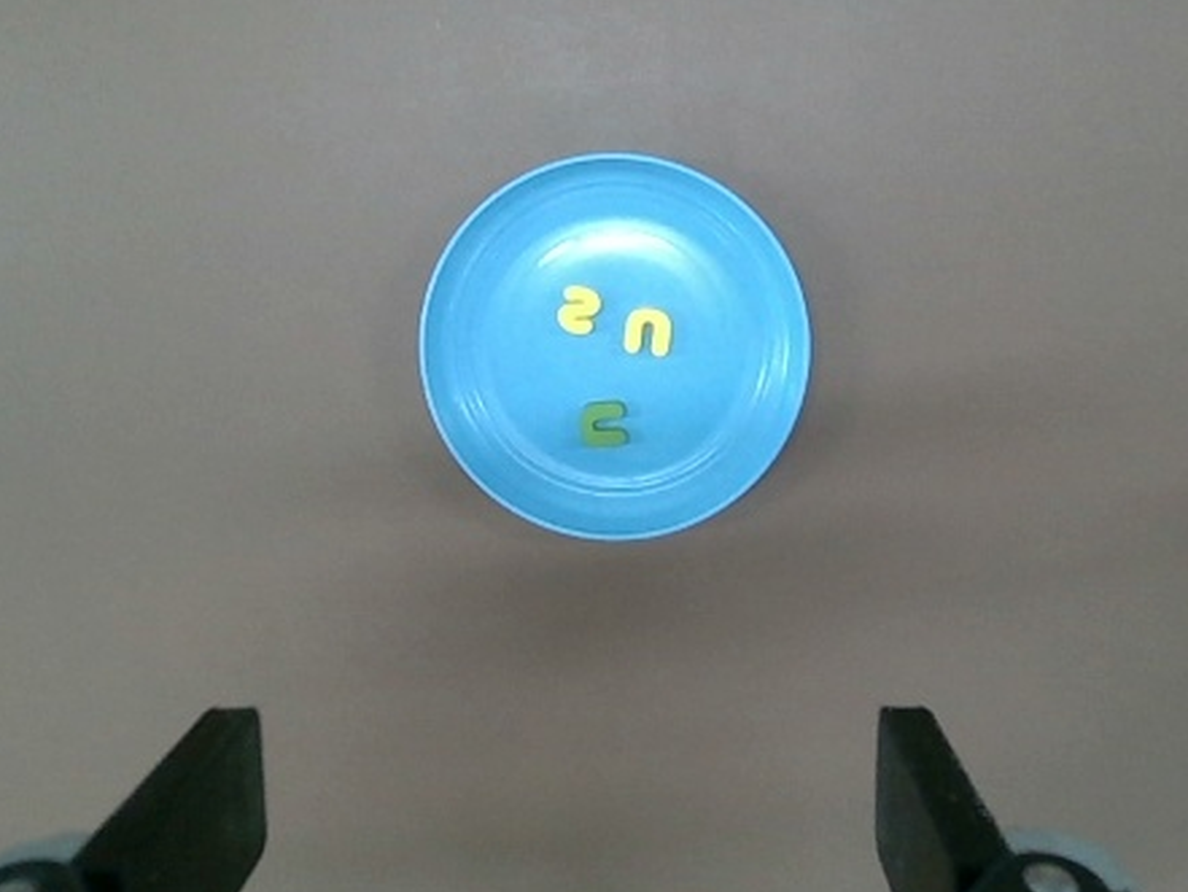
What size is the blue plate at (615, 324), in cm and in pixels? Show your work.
Physical span: about 19.7 cm
Edge pixels: (421, 347), (809, 347)
Span in pixels = 809 - 421 = 388 px
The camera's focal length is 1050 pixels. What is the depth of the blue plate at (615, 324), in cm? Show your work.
Distance = focal length * physical span / span in pixels = 1050 * 19.7 / 388 = 53.3 cm
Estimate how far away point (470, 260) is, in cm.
53.5
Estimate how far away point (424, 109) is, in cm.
54.1
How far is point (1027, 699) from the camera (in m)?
0.572
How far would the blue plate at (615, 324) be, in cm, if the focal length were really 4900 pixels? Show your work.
Distance = focal length * physical span / span in pixels = 4900 * 19.7 / 388 = 248.8 cm
